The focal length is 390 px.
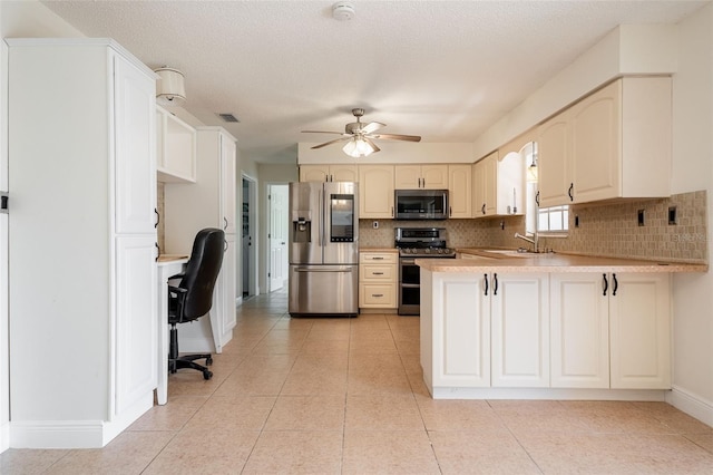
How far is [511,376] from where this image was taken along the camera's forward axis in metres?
2.43

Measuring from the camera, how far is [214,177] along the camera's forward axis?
350 centimetres

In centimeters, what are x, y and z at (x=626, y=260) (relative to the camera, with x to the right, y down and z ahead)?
(182, 15, 261)

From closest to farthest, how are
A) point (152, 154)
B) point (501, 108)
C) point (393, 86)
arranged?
1. point (152, 154)
2. point (393, 86)
3. point (501, 108)

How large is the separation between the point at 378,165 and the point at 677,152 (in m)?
3.57

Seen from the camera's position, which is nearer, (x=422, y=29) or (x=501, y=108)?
(x=422, y=29)

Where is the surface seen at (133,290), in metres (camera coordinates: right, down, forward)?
(-1.22, 0.29, 2.12)

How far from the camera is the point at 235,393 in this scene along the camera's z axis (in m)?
2.57

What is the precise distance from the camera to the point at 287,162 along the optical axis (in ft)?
22.6

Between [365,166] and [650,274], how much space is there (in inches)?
147

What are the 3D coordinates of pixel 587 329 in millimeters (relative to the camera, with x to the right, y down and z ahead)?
(1432, 569, 2402)

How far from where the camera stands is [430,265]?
7.88ft

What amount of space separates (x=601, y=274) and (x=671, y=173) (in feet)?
2.50

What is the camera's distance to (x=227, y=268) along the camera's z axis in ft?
12.0

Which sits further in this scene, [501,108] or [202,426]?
[501,108]

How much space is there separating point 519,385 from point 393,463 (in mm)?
1081

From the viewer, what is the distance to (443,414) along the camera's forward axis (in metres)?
2.26

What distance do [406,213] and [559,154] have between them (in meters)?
2.57

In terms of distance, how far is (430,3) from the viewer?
2.19 m

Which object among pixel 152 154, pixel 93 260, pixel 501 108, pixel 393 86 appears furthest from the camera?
pixel 501 108

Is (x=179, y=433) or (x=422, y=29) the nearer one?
(x=179, y=433)

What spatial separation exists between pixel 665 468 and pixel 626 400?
78 centimetres

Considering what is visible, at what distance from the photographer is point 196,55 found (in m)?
2.79
